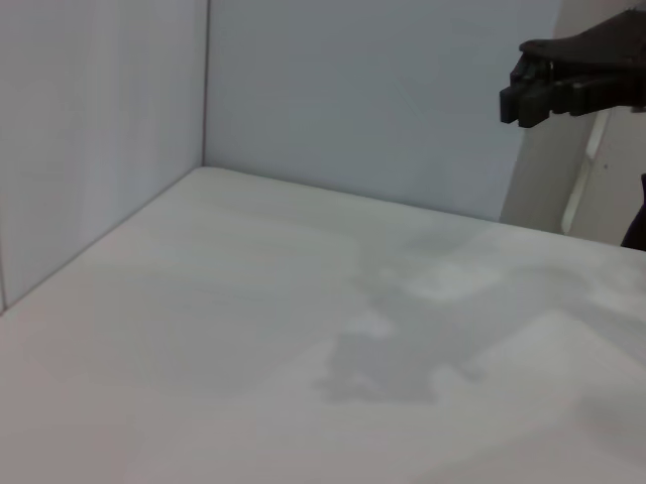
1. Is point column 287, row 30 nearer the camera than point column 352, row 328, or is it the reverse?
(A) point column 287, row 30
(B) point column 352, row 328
(B)
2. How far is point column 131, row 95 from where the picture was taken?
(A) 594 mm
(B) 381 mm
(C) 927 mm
(A)
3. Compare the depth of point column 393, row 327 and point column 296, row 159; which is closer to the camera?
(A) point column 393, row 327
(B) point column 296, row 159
(A)
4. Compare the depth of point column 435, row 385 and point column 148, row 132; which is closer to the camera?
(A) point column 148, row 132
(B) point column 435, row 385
(B)
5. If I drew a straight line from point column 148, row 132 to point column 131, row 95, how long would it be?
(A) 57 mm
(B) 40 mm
(A)
